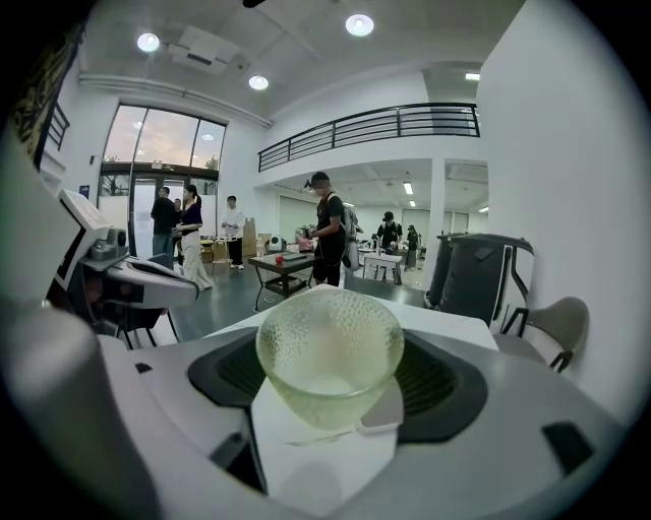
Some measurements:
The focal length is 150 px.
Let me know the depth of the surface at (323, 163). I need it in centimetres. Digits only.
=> 329.6
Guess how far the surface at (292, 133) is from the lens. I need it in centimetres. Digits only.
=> 385.4
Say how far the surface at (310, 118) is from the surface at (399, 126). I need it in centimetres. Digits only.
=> 256.9
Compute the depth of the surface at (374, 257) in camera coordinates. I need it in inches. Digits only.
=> 116.3
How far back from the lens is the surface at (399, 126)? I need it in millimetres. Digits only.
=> 2368
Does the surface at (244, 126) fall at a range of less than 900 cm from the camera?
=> yep
